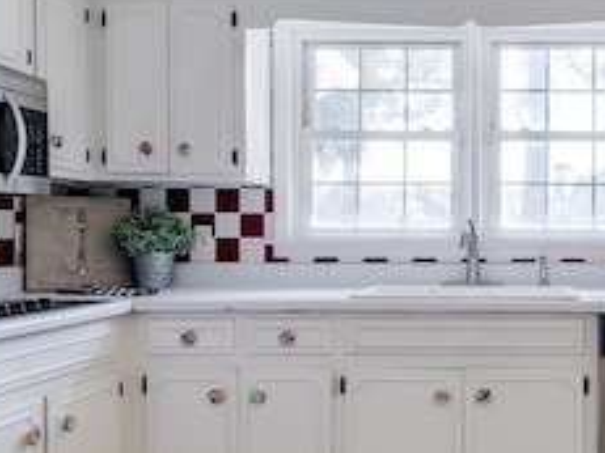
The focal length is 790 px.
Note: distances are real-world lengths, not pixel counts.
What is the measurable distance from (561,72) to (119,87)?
1.78 metres

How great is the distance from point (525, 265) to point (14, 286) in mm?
1938

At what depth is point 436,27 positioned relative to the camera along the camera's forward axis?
311 cm

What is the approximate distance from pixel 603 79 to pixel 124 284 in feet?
7.14

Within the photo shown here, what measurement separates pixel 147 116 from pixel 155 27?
0.34 meters

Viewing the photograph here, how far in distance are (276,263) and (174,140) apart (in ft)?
2.08

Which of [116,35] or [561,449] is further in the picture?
[116,35]

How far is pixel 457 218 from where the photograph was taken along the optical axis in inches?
130

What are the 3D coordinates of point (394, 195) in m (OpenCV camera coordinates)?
(0.41, -0.13, 3.41)

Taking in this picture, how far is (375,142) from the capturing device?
344cm

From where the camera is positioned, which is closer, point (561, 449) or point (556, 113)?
point (561, 449)

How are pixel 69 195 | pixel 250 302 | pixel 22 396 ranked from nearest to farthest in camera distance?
pixel 22 396, pixel 250 302, pixel 69 195

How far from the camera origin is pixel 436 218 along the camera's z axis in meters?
3.36

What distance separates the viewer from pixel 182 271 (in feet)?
11.5

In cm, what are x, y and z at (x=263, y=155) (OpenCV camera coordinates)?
(-13, -29, 337)

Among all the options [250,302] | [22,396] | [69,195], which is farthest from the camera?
[69,195]

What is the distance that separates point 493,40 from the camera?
331 cm

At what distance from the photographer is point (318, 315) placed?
9.22 ft

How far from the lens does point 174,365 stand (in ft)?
9.63

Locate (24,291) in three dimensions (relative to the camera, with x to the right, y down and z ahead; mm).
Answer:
(-983, 251, 3302)

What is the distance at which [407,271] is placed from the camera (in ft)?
10.8

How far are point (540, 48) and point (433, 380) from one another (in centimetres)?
154
